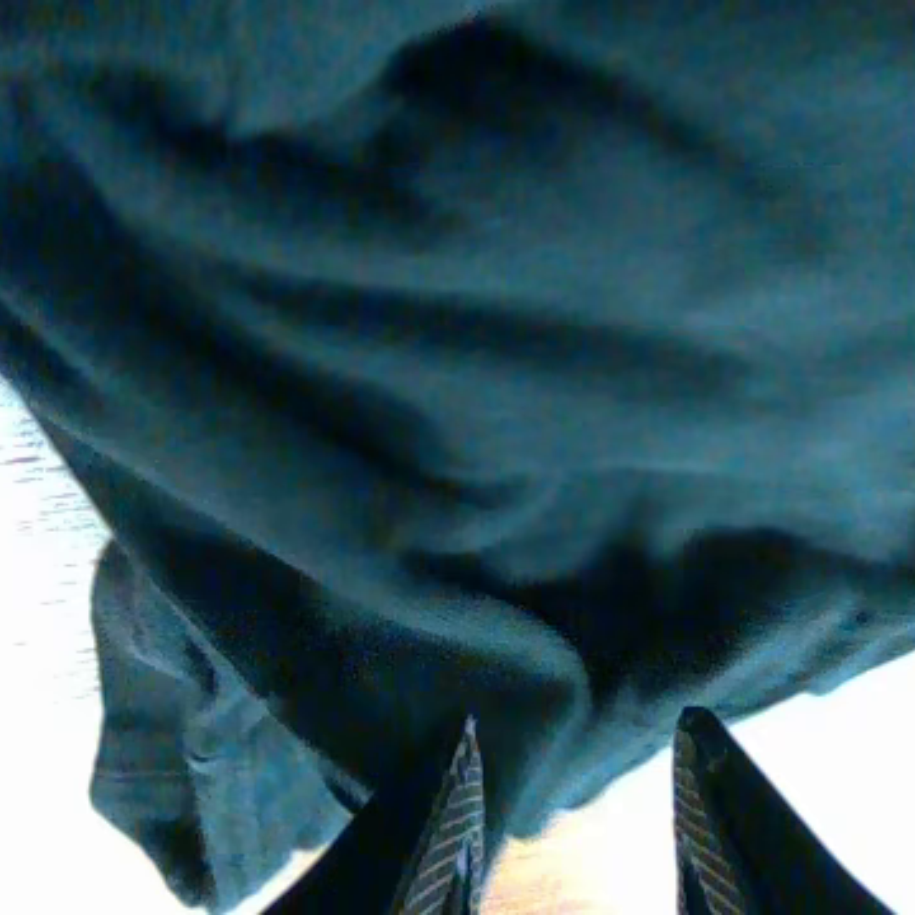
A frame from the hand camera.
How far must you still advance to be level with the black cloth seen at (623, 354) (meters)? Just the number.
0.046
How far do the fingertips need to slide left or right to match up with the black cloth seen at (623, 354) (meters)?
right: 0.007
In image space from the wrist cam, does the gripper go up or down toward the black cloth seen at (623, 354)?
up
